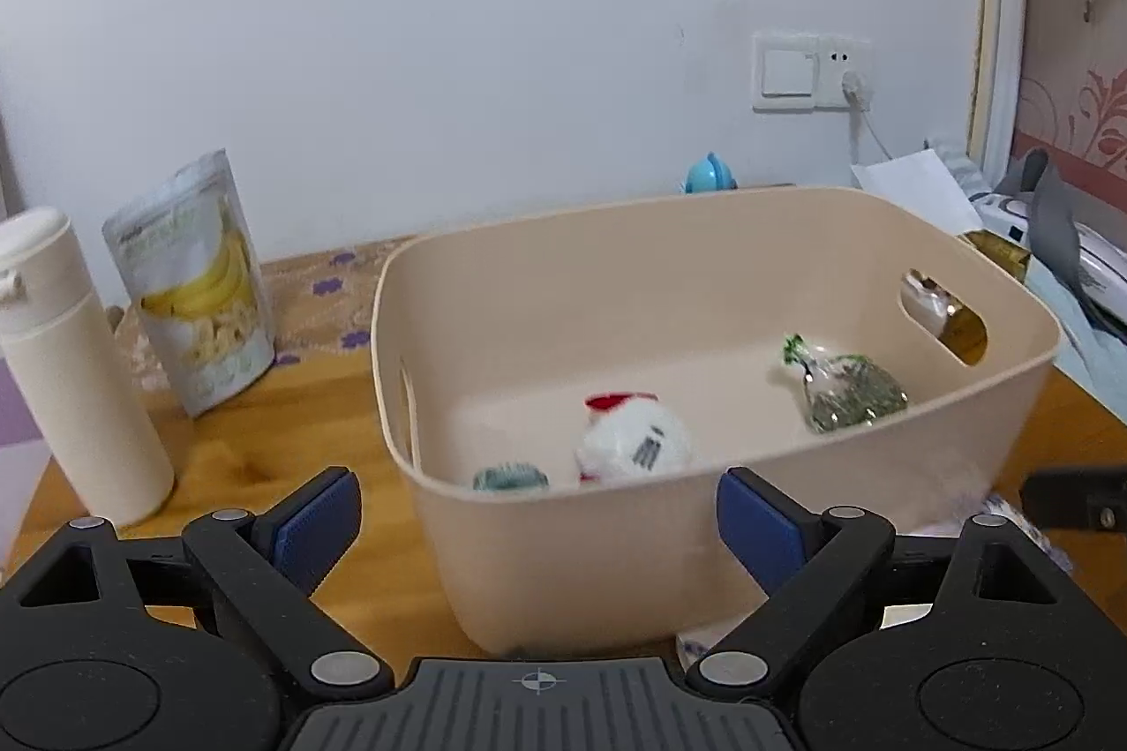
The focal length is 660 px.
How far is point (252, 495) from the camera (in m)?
0.343
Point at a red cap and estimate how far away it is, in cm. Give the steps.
Position in the image: (635, 444)
Opposite edges: (581, 443), (684, 428)
Size in pixels = √((684 − 581)² + (443 − 428)²) = 104 px
True size ≈ 4.8 cm
Distance = focal length × true size / size in pixels = 660 × 4.8 / 104 = 30.5 cm
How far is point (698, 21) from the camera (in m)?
0.614
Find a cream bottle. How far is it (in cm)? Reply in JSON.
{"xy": [71, 378], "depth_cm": 26.8}
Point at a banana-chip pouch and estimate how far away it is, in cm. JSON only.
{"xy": [199, 281], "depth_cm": 39.6}
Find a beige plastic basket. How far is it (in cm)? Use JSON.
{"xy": [719, 206], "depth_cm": 37.0}
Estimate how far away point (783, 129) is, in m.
0.699
